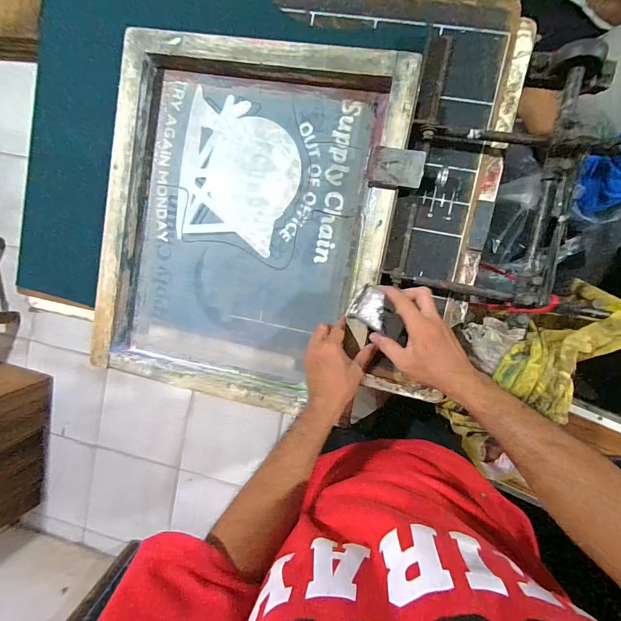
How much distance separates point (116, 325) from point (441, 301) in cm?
56.8

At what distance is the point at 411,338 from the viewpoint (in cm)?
42.2

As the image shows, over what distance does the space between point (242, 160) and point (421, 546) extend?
0.565m

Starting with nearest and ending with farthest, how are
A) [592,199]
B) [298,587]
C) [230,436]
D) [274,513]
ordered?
[298,587]
[274,513]
[592,199]
[230,436]

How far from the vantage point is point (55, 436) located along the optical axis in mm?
1511

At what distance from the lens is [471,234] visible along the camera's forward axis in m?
0.521

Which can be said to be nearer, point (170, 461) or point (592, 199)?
point (592, 199)

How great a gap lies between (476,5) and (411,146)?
0.221m

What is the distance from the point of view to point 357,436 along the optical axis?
2.096 ft

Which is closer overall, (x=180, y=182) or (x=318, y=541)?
(x=318, y=541)

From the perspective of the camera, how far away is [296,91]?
0.534 m

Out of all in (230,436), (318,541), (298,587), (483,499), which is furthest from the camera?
(230,436)

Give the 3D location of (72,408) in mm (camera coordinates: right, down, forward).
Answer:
(-1097, 450, 1520)

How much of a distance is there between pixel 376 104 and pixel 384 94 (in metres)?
0.017

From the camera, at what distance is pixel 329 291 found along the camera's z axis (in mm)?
555

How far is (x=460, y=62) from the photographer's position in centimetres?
49.9

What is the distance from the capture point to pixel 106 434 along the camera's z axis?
1523 millimetres

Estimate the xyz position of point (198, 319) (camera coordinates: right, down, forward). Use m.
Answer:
(-0.202, 0.016, 0.595)

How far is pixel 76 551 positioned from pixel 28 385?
2.697 feet

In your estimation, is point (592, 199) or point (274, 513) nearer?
point (274, 513)

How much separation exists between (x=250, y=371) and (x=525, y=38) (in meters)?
0.671

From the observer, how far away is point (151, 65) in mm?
547

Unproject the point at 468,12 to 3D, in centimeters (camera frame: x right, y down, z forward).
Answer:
(23.3, -44.1, 48.8)
